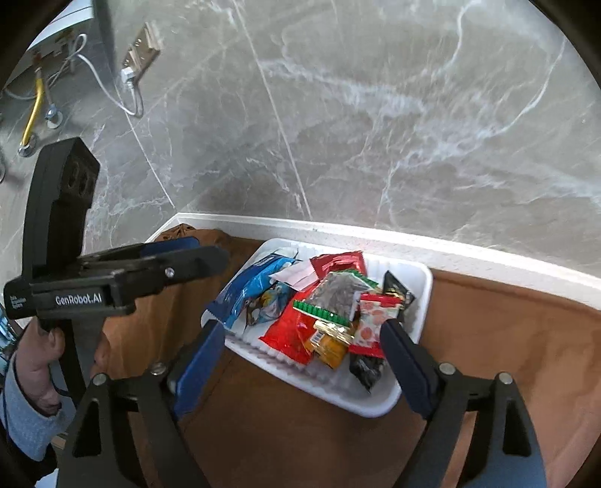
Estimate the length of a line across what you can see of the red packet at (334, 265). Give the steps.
True span ≈ 7.1 cm
Endpoints: (314, 268), (364, 262)
Span in pixels = sqrt((364 - 314)^2 + (268 - 262)^2) = 50 px
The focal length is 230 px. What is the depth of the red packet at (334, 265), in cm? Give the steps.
Distance = focal length * true span / span in pixels = 230 * 7.1 / 50 = 32.7 cm
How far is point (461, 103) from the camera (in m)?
0.138
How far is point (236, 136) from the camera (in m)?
0.305
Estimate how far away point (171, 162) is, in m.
0.437
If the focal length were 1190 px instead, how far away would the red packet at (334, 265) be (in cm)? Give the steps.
Distance = focal length * true span / span in pixels = 1190 * 7.1 / 50 = 169.0 cm
